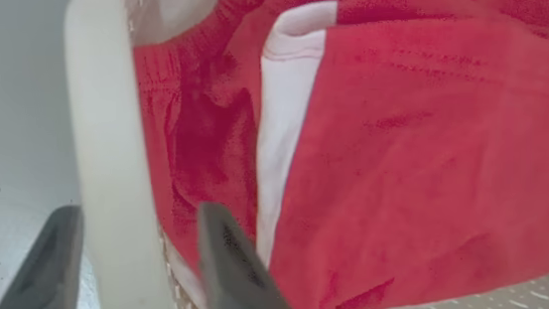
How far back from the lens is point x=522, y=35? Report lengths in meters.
Around 0.166 m.

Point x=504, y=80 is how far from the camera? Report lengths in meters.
Around 0.167 m.

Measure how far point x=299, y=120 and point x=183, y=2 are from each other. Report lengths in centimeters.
Around 6.6 cm.

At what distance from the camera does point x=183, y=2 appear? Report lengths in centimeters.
Around 18.8 cm.

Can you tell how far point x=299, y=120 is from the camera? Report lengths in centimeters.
Around 17.0 cm.

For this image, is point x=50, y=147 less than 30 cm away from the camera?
Yes.

